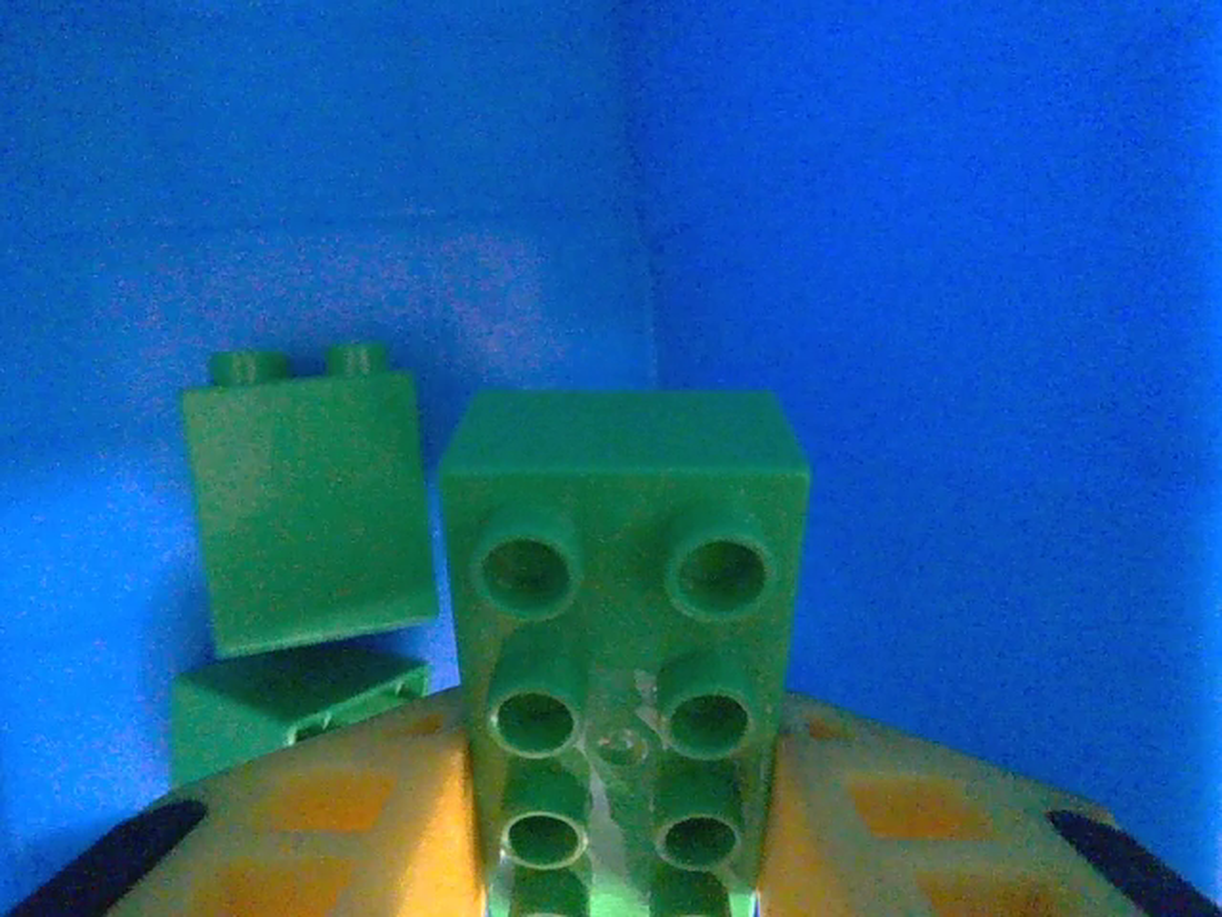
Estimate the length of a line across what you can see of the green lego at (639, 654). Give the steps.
Physical size ≈ 3.0 cm
Opposite edges: (459, 654), (785, 654)
Apparent size = 785 - 459 = 326 px
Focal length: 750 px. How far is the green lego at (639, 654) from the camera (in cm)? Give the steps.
Depth = focal length · physical size / apparent size = 750 · 3.0 / 326 = 6.9 cm
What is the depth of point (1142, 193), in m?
0.059
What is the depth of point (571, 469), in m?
0.061
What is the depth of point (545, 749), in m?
0.067
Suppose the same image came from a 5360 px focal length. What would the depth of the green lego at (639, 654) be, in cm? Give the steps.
Depth = focal length · physical size / apparent size = 5360 · 3.0 / 326 = 49.3 cm
